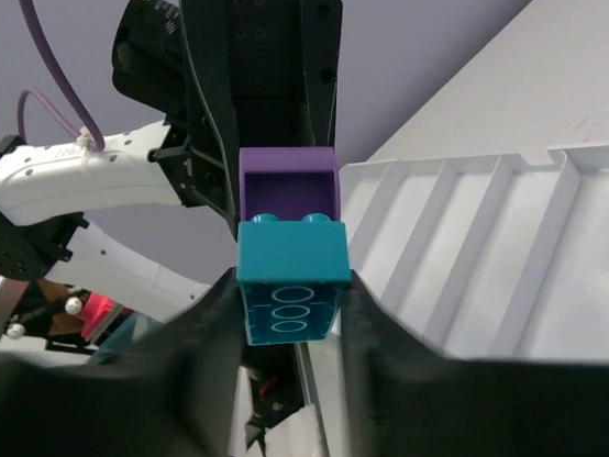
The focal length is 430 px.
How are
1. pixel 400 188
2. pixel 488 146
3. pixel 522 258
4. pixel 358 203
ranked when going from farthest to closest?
pixel 358 203, pixel 400 188, pixel 488 146, pixel 522 258

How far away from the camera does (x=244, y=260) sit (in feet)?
0.396

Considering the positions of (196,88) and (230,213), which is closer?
(230,213)

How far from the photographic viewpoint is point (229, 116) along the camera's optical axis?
7.68 inches

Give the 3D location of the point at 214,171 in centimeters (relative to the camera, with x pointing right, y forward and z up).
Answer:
(-4.7, 22.6, 3.0)

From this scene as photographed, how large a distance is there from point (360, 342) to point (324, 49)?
0.552 feet

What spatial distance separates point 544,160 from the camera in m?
0.481

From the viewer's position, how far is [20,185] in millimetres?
393

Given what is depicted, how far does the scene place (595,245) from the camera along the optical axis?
1.276 feet

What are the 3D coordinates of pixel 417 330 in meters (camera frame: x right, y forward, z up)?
(0.128, 0.491, -0.116)

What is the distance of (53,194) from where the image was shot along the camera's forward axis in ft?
1.316

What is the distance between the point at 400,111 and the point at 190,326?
75.8 cm

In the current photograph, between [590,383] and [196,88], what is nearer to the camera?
[590,383]

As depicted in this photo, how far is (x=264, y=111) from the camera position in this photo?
22.5 centimetres

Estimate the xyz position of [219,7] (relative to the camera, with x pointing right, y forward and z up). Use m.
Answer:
(-0.040, 0.203, 0.105)

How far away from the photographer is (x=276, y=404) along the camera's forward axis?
0.599m

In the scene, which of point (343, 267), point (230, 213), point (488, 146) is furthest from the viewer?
point (488, 146)

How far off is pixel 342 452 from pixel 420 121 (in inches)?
27.70

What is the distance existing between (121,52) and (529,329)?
406mm

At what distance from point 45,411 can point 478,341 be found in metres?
0.451

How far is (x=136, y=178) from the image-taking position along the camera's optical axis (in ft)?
1.232

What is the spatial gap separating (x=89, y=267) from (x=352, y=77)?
1.668 ft

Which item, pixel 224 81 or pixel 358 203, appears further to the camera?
pixel 358 203
